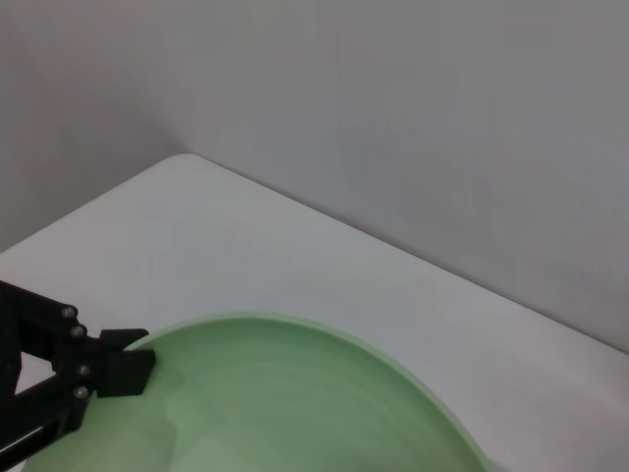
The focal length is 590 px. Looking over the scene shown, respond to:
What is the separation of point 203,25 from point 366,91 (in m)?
0.18

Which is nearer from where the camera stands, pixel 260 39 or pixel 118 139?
pixel 260 39

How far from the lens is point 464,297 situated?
1.659 ft

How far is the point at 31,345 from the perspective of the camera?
0.24 m

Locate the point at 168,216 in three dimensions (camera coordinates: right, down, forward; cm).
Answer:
(-16.7, -2.3, 65.3)

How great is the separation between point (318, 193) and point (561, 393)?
28.5 centimetres

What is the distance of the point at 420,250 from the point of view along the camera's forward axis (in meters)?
0.54

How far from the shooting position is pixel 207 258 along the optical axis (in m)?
0.59

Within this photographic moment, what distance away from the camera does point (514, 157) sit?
1.315ft

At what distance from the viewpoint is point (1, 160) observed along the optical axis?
91.9 centimetres

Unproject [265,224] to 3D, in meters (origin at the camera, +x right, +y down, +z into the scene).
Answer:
(-0.058, -0.013, 0.617)

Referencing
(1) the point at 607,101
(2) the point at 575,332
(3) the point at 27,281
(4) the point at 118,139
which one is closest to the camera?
(1) the point at 607,101

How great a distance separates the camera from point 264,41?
0.50m

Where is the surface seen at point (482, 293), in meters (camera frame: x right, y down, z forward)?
(0.136, 0.048, 0.506)

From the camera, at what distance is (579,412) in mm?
415

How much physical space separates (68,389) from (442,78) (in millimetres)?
294

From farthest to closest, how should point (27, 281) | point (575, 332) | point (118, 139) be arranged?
1. point (118, 139)
2. point (27, 281)
3. point (575, 332)

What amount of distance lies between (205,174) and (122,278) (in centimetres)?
18.2

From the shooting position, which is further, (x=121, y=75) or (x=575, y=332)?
(x=121, y=75)

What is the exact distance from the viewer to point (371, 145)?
49.1 cm

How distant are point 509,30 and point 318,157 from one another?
0.24 m

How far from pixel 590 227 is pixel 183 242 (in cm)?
38.6

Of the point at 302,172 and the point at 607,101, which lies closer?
the point at 607,101
